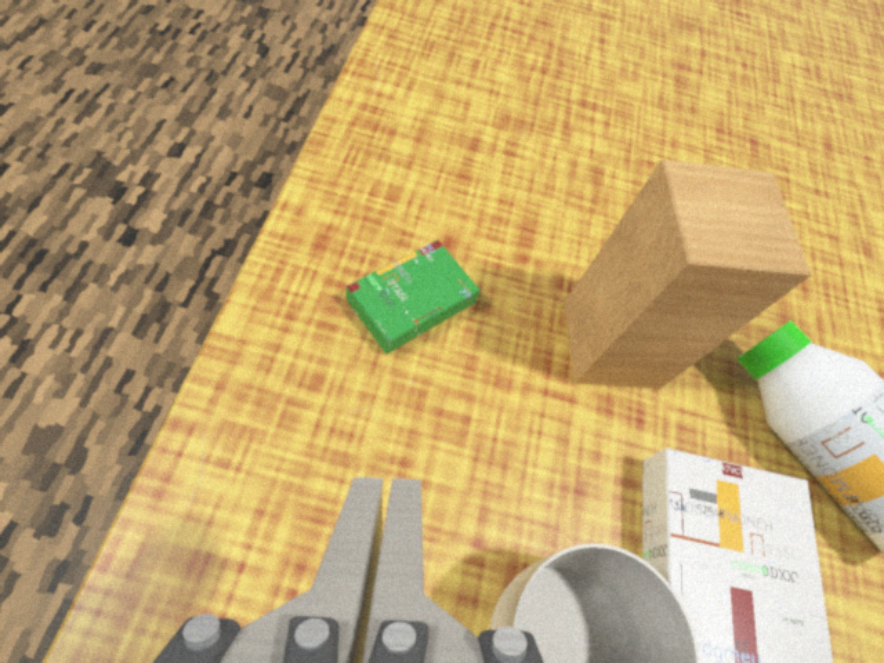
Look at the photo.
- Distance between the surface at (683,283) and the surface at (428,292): 12 cm
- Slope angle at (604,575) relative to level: 84 degrees
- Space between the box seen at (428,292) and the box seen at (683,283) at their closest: 5 cm
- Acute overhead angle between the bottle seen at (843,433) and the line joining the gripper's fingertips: 54 degrees
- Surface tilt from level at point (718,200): 0 degrees
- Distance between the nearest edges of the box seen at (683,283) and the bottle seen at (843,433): 3 cm
